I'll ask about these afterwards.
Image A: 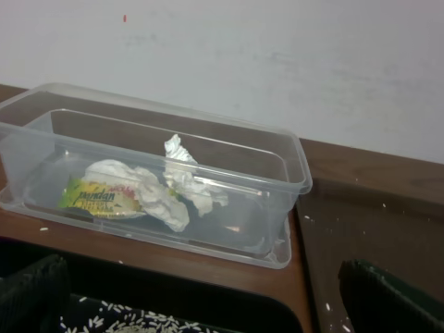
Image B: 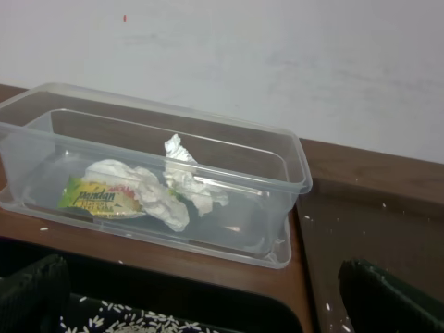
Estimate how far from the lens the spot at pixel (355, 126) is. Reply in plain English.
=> The depth is 62.5cm.
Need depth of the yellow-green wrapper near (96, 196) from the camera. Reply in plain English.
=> It's 30.3cm away.
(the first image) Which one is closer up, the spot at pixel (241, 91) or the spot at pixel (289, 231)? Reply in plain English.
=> The spot at pixel (289, 231) is in front.
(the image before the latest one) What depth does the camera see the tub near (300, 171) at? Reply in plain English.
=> It's about 30.3cm away.
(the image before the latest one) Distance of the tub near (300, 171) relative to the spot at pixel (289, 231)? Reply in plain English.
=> My estimate is 8.8cm.
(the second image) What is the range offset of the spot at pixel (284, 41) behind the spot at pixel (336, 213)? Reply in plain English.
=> Around 12.7cm deeper.
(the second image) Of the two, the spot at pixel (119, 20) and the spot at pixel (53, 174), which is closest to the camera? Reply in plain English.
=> The spot at pixel (53, 174) is closer.
